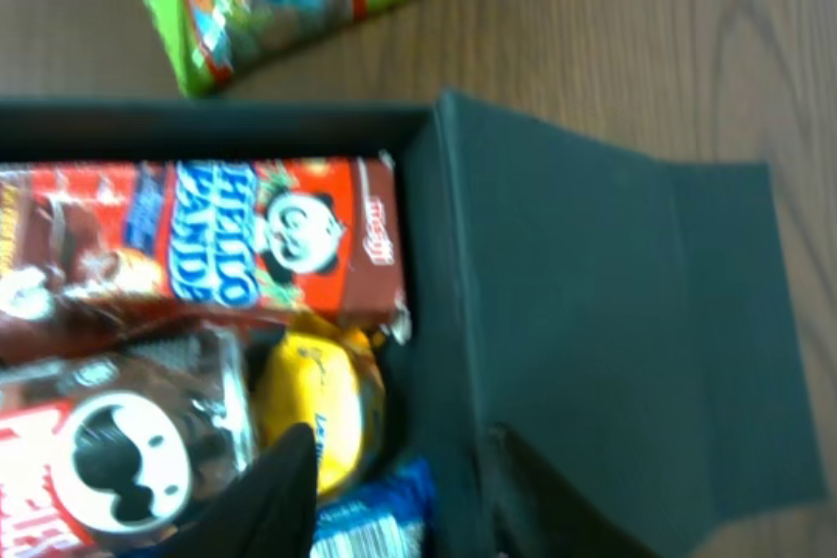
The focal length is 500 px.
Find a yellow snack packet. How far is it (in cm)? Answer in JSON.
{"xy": [321, 388], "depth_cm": 17.3}
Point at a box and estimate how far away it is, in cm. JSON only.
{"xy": [600, 397], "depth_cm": 20.3}
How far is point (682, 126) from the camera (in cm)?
29.4
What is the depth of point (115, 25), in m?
0.224
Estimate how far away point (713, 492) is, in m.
0.261
